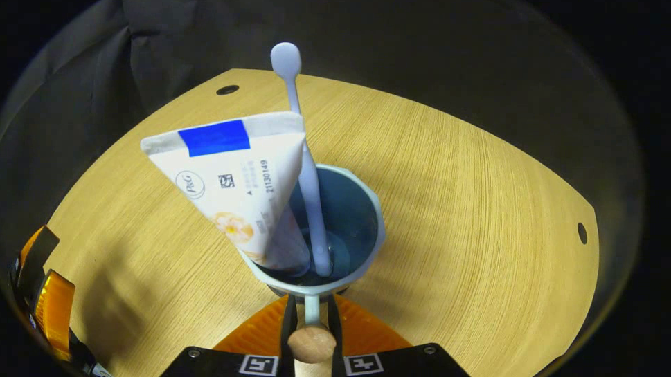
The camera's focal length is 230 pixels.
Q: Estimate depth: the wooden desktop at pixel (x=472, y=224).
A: Depth: 27.1 cm.
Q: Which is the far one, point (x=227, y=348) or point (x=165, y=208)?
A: Looks like point (x=165, y=208).
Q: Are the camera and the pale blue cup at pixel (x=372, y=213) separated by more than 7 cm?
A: yes
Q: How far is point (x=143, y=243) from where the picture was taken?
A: Maybe 21.2 cm.
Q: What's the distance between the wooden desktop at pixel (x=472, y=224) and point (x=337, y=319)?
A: About 26.0 cm.
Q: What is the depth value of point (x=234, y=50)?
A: Around 41.9 cm.
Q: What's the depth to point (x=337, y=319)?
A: About 10.2 cm.
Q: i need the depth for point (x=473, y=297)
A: I'd estimate 20.7 cm.
